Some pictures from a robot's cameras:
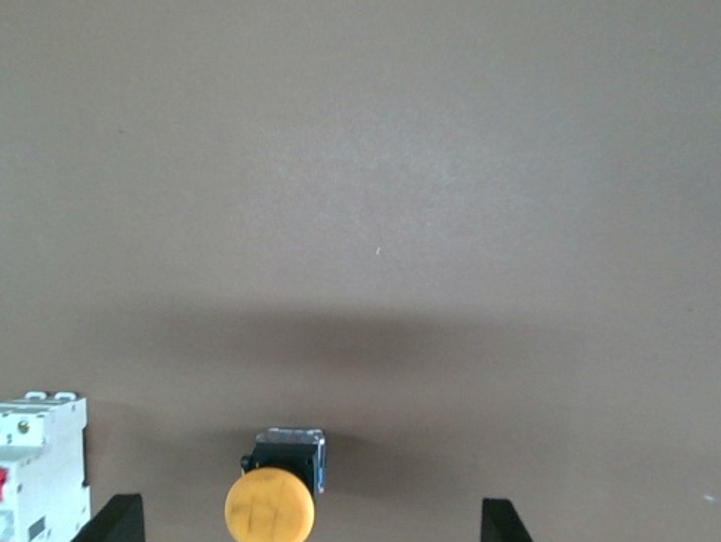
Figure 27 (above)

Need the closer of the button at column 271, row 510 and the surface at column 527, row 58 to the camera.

button at column 271, row 510

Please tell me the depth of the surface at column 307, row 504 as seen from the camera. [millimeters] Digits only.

241

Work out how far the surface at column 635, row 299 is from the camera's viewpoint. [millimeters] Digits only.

309

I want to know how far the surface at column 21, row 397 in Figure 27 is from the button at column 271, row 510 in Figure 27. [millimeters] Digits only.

178

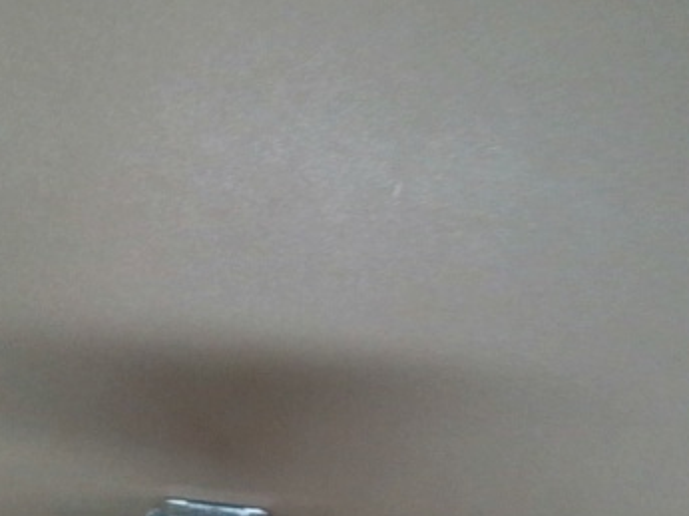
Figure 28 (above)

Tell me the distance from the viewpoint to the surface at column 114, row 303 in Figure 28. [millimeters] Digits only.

228

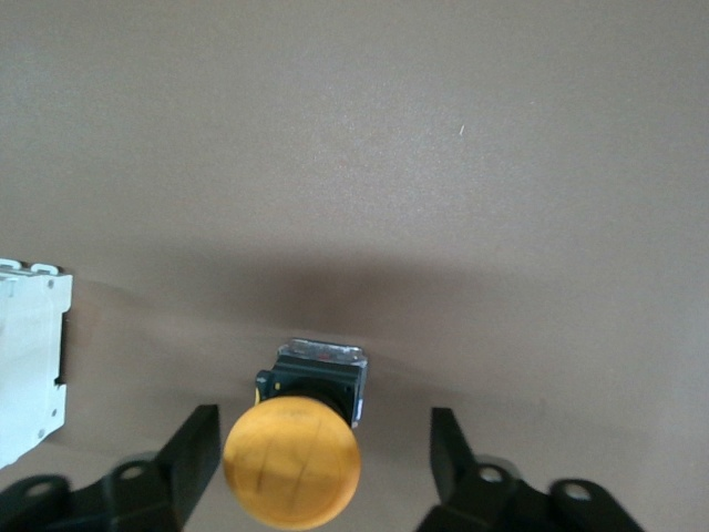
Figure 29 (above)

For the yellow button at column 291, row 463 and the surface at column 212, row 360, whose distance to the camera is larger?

surface at column 212, row 360

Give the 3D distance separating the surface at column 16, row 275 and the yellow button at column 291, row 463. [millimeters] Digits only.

137

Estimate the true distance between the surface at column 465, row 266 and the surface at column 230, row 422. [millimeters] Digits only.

129

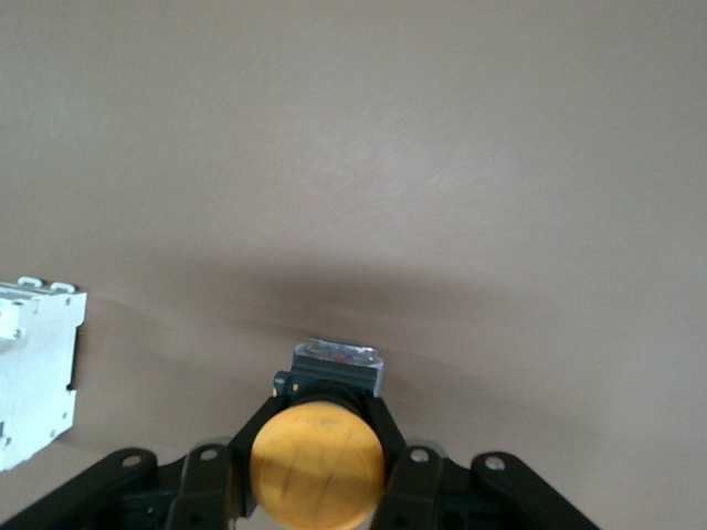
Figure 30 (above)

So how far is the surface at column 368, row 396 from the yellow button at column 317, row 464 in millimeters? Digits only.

42

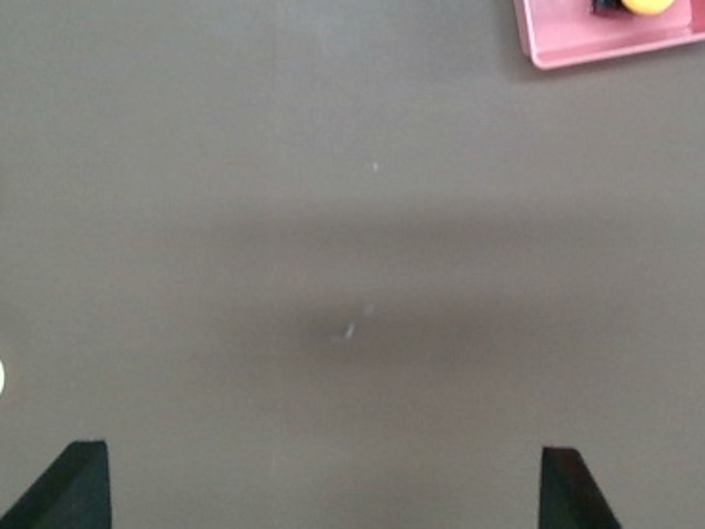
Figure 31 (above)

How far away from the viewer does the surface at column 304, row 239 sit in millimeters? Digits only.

575

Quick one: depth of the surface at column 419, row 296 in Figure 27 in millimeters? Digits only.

312

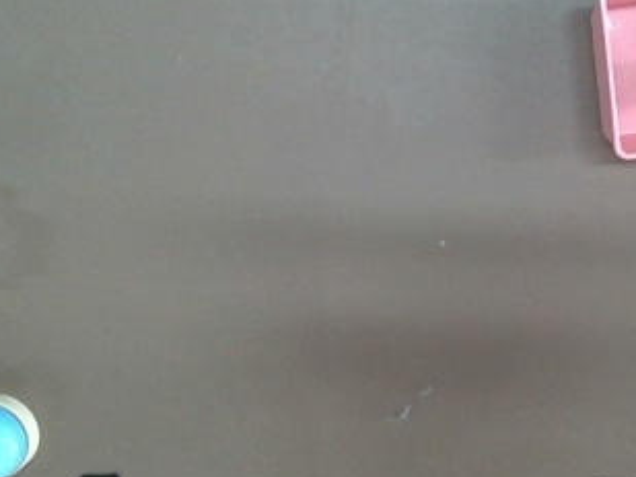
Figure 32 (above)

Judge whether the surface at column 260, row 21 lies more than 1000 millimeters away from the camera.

No.

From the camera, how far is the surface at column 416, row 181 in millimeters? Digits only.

573

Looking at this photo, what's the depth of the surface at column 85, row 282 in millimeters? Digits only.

622

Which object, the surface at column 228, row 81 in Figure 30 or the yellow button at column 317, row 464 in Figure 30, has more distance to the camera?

surface at column 228, row 81 in Figure 30

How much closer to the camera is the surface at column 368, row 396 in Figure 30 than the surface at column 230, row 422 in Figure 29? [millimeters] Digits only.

43

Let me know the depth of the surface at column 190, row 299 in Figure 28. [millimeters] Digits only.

229

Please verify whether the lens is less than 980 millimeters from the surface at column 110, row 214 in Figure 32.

Yes.

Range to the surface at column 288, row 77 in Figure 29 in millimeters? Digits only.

181

